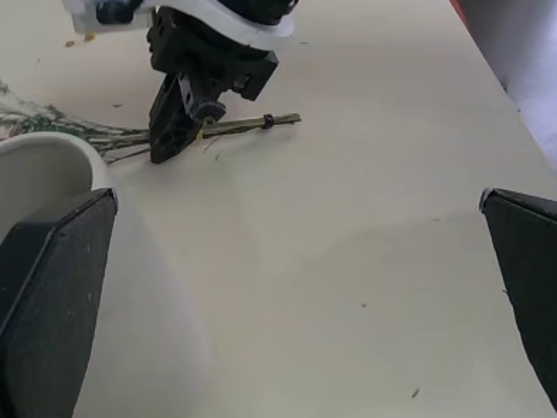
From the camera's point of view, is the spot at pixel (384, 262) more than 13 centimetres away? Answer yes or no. Yes
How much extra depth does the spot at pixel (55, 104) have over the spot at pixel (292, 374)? 13.5 centimetres
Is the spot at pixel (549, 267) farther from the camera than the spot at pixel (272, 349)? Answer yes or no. No
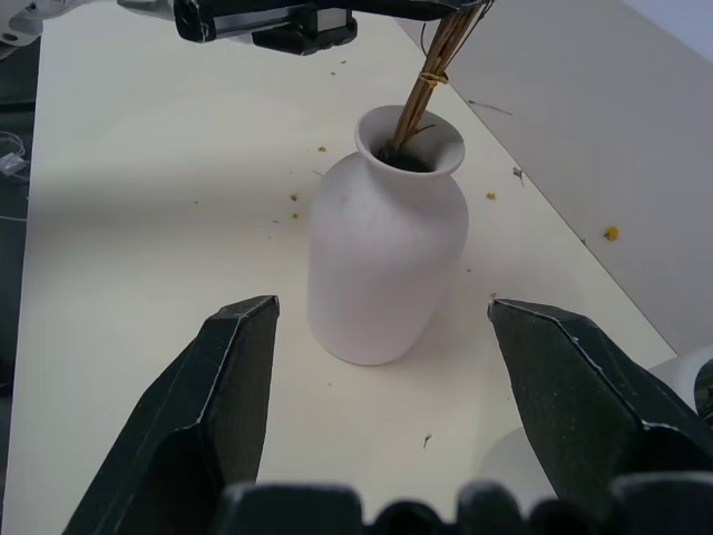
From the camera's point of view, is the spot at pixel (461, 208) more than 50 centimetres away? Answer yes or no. No
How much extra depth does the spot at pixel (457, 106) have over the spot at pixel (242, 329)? 37.7 centimetres
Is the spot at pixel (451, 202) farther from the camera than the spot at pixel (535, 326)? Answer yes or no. Yes
